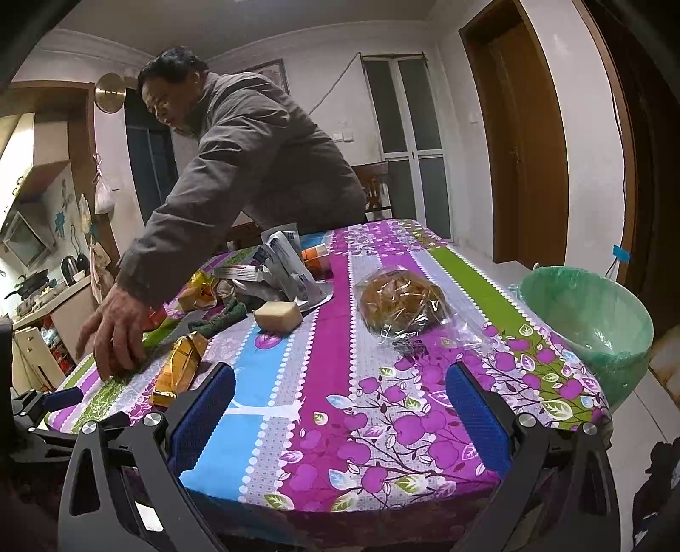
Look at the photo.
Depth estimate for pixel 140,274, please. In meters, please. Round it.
0.29

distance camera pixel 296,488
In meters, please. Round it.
0.13

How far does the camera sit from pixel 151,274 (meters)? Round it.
0.30

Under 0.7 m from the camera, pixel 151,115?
no

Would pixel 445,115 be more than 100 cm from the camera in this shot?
yes

